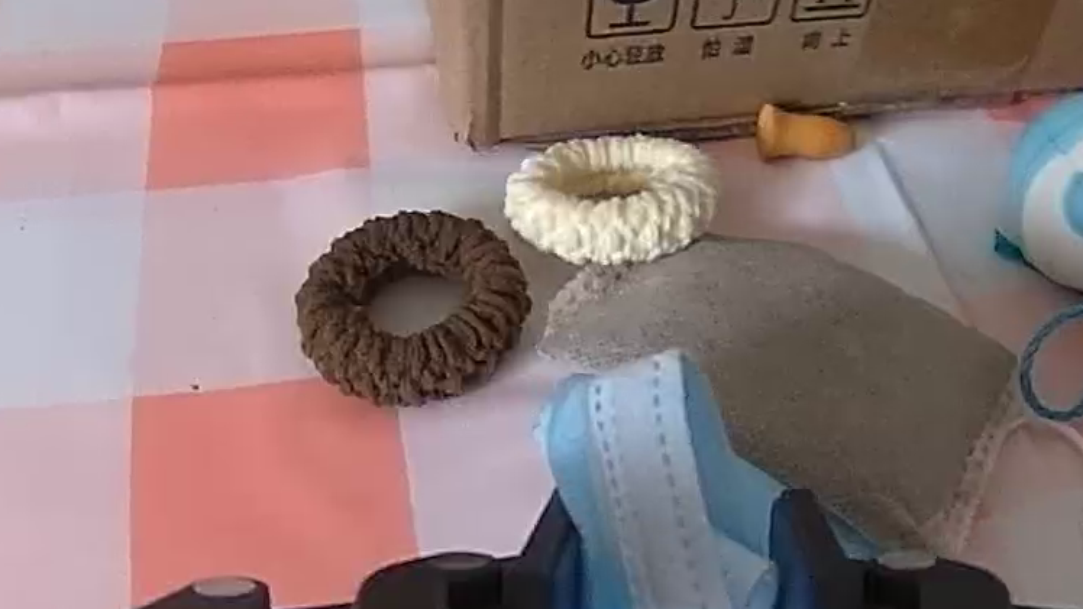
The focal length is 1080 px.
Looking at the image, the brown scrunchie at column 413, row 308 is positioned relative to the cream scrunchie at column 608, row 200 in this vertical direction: down.
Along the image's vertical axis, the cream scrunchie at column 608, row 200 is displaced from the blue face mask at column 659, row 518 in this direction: up.
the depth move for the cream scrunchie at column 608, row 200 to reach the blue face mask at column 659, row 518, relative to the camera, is closer
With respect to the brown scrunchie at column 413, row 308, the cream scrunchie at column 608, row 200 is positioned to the right in the frame.
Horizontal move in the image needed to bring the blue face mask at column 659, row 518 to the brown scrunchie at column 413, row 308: left.
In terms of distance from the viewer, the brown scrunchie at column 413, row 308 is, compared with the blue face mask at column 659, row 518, farther.
